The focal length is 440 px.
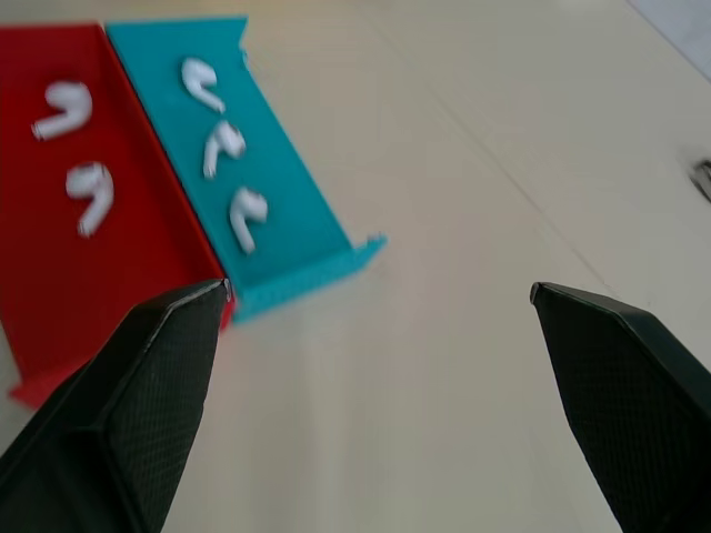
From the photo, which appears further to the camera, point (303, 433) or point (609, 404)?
point (303, 433)

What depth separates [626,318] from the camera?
7.1cm

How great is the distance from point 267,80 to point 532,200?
0.213 m

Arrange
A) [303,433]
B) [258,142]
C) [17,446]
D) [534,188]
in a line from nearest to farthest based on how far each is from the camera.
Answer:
[17,446], [303,433], [258,142], [534,188]

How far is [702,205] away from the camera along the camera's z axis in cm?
42.5

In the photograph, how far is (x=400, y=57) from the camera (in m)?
0.354

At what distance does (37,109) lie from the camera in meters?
0.214

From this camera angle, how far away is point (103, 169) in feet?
0.671

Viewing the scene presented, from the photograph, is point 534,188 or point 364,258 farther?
point 534,188

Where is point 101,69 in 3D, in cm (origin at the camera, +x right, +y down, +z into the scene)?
(-12.8, -10.0, 22.6)

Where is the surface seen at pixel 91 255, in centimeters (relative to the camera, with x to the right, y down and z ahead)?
(-11.4, -0.3, 19.2)

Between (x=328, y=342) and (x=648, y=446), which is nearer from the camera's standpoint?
(x=648, y=446)

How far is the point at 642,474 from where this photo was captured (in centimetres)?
6.4

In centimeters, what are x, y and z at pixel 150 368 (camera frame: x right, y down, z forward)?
(-2.9, 1.6, 6.3)

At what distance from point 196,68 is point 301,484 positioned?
224mm

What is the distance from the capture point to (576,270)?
0.315 metres

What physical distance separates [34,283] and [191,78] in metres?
0.138

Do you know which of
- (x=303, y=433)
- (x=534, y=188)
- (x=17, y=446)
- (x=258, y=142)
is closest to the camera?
(x=17, y=446)

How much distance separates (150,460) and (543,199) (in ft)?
1.116

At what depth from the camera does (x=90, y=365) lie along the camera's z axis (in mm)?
61

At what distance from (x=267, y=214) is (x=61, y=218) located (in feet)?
0.307

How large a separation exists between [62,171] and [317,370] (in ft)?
0.501

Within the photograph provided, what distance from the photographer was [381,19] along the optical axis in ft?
1.204
